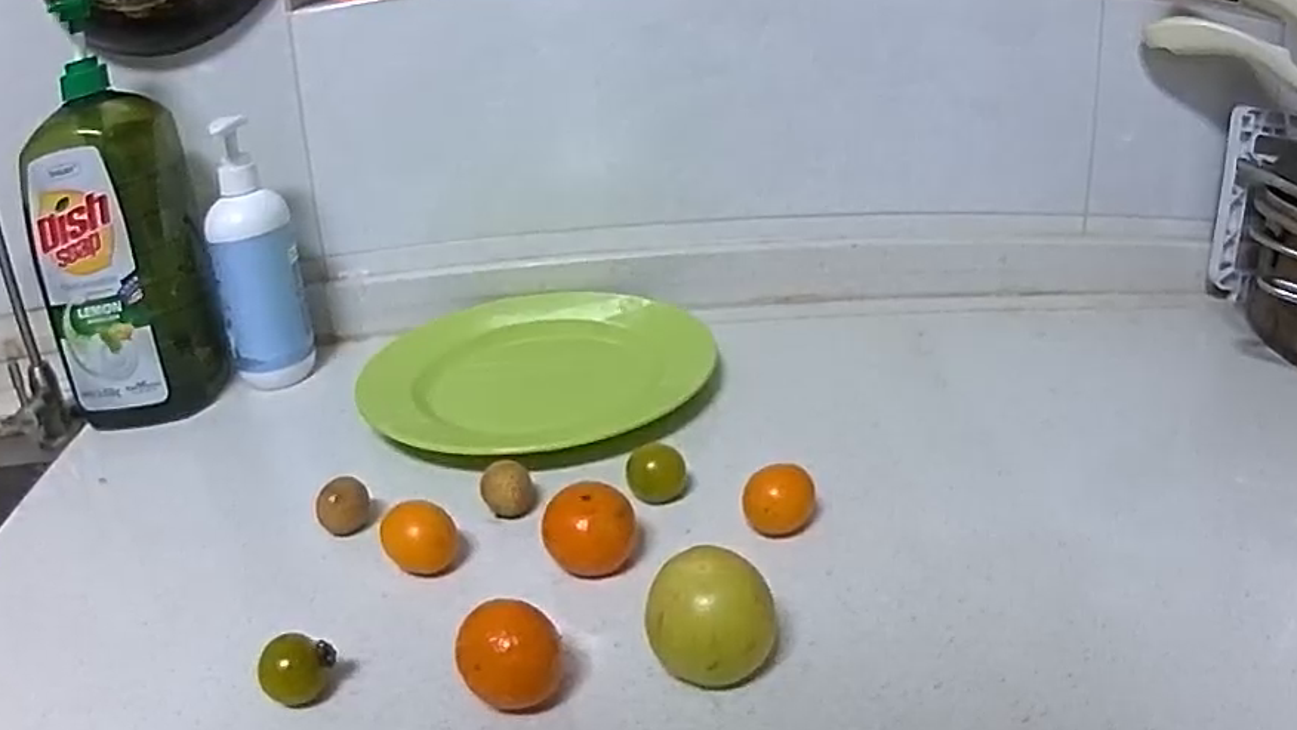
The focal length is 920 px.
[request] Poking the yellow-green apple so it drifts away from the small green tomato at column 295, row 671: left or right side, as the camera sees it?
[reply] Left
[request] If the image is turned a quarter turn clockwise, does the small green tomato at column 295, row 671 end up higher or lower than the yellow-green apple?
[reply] Higher
